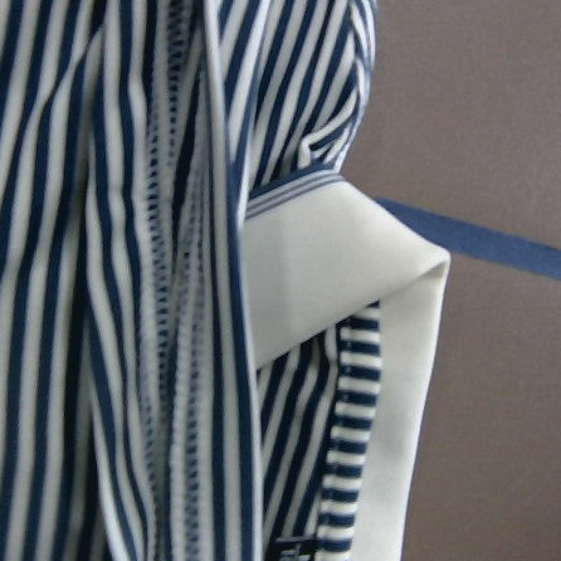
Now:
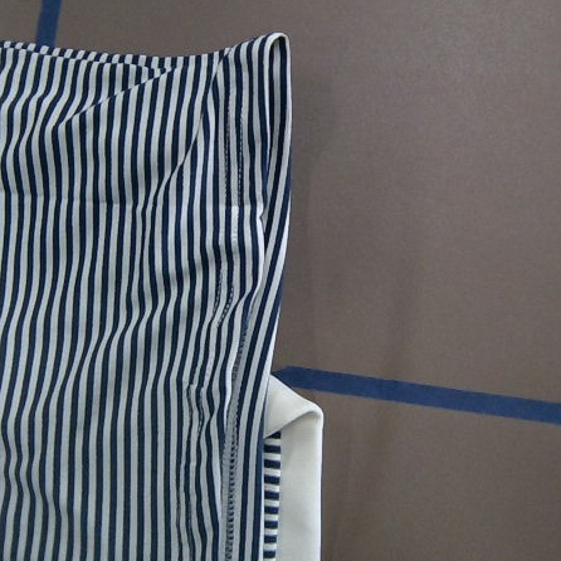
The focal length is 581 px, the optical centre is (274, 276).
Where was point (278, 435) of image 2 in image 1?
[373, 304]
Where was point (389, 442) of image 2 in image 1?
[500, 324]
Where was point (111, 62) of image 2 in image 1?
out of view
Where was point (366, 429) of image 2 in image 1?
[475, 305]
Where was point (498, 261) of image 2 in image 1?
out of view
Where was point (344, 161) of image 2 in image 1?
out of view
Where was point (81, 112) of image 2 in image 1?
out of view
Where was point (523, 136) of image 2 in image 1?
out of view
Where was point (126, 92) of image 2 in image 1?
out of view
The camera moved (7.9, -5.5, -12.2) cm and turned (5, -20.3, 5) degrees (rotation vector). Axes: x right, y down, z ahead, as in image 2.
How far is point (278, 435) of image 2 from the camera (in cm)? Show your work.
Match in image 1: (373, 304)
Lens distortion: small
With the camera's turn undone = (373, 304) rotated by (-5, 20.3, -5) degrees = (616, 343)
Shift in x = 616 − 278 = 338 px
Pixels from centre = 616 − 274 = 342 px
Depth = (focal length × move right − pixels from centre × move ahead) / shift = (581 × 7.9 − 342 × (-12.2)) / 338 = (4589.9 − (-4172.4)) / 338 = 8762.3 / 338 = 25.9 cm
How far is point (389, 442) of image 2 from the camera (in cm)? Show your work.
Match in image 1: (500, 324)
Lens distortion: small
With the camera's turn undone = (500, 324) rotated by (-5, 20.3, -5) degrees = (801, 359)
Shift in x = 801 − 389 = 412 px
Pixels from centre = 801 − 274 = 527 px
Depth = (focal length × move right − pixels from centre × move ahead) / shift = (581 × 7.9 − 527 × (-12.2)) / 412 = (4589.9 − (-6429.4)) / 412 = 11019.3 / 412 = 26.7 cm
